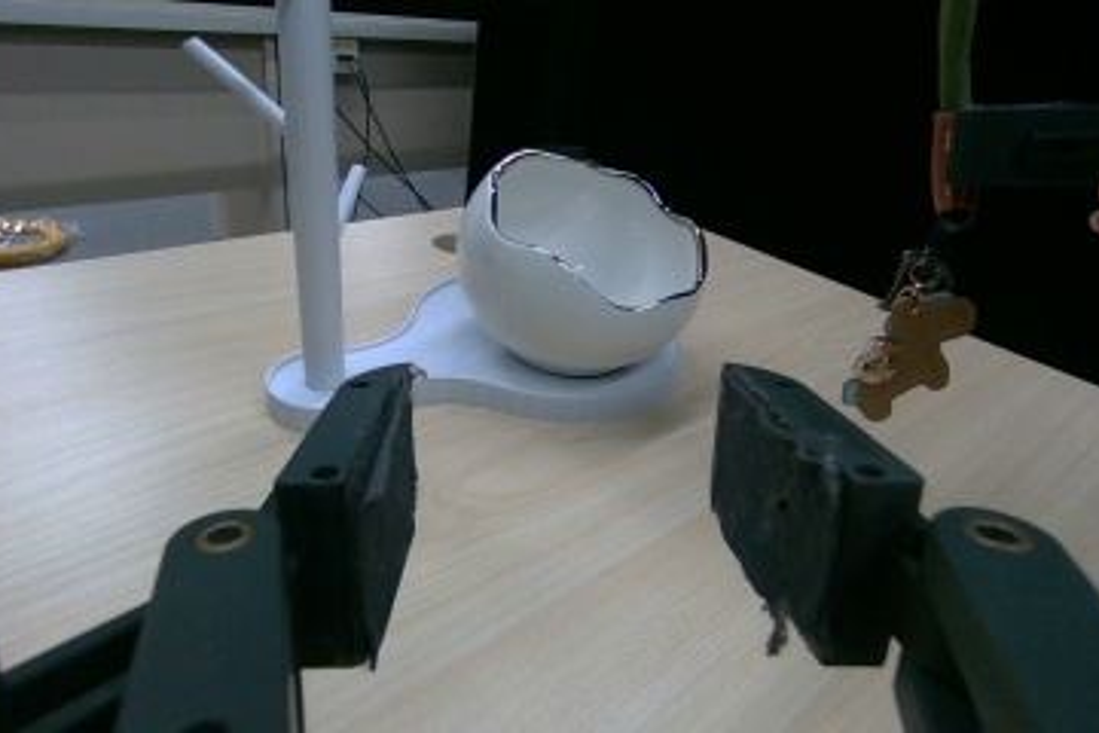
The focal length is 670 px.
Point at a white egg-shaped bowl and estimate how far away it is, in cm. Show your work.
Location: (532, 282)
Opposite edges: (460, 233), (693, 305)
Size in the image = sqrt((693 - 460)**2 + (305 - 233)**2) = 244 px
Physical size ~ 12.5 cm
Distance = focal length * physical size / size in the image = 670 * 12.5 / 244 = 34.3 cm
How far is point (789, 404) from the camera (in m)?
0.088
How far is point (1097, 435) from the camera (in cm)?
39.9
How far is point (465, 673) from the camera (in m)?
0.219
